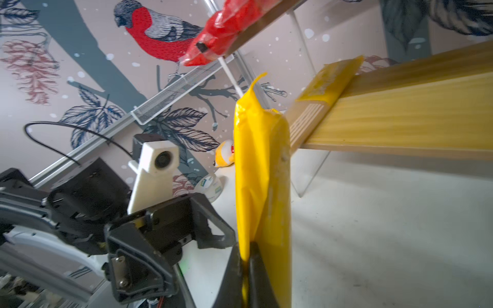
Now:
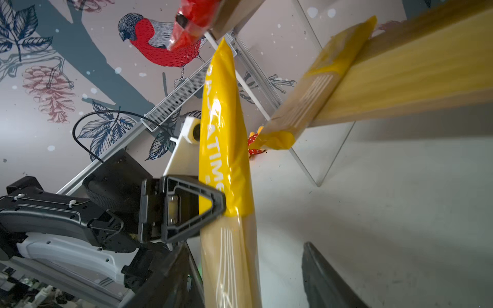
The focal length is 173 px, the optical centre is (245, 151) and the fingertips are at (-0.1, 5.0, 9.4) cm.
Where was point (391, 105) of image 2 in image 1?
[368, 145]
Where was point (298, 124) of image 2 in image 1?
[291, 147]
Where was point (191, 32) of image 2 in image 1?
[208, 57]
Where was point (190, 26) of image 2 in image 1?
[208, 52]
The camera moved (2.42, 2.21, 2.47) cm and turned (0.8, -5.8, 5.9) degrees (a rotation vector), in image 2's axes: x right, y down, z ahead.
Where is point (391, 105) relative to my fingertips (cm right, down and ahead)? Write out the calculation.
Match in image 1: (368, 145)
Lens distortion: small, but non-square pixels can throw off triangulation
Estimated depth ≈ 16.9 cm
Right of the camera ≈ 14.3 cm
Down from the camera ≈ -4.2 cm
Offset = (right, down, depth) - fingertips = (14.3, -4.2, 16.9) - (-0.1, 5.0, 9.4) = (14.4, -9.2, 7.5) cm
Would the fingertips close on that exact spot? no
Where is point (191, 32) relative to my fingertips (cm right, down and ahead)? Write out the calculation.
Match in image 1: (208, 57)
Lens distortion: small
With the camera's turn undone = (208, 57) rotated by (-0.8, 5.8, -5.9) degrees = (217, 65)
Disparity in y = 65 - 32 = 33 px
Pixels from centre = 65 - 151 = -86 px
Depth = (focal length * move down - pixels from centre * move ahead) / disparity = (173 * 2.21 - (-86) * 2.47) / 33 = (382.33 - (-212.42)) / 33 = 594.75 / 33 = 18.0 cm
Right of the camera ≈ -5.6 cm
Down from the camera ≈ -11.5 cm
Offset = (right, down, depth) - fingertips = (-5.6, -11.5, 18.0) - (-0.1, 5.0, 9.4) = (-5.5, -16.5, 8.6) cm
Would the fingertips close on that exact spot? no
